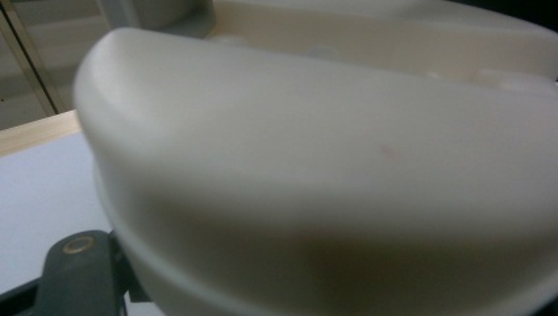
- distance from camera to the spot at (45,87)? Give it in mm.
- 1112 millimetres
- Say the depth of the spot at (37,113). Give it in mm.
- 1131 millimetres
- Could you estimate how far the spot at (82,58) is from the camera? Give it in mm.
- 1173 millimetres
- How far apart are the spot at (37,113) and the spot at (82,58) in real space, point to point? Give it in mm.
- 282 millimetres
- Taking depth into account, what's the distance between the spot at (58,203) and the spot at (28,104)? Give it in mm.
- 1261 millimetres
- I'd like the distance from the camera to the spot at (28,104). Give it in mm.
- 1096 millimetres
